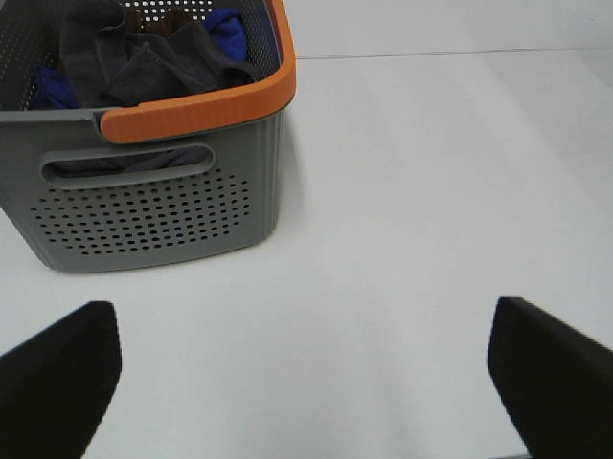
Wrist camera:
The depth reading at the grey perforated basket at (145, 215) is 39 centimetres.
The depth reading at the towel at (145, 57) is 47 centimetres.
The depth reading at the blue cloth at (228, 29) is 59 centimetres.
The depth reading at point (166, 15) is 62 centimetres.
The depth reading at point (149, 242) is 42 centimetres.
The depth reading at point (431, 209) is 52 centimetres.
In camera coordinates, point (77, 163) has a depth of 37 centimetres.
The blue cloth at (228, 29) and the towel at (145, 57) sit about 16 centimetres from each other.
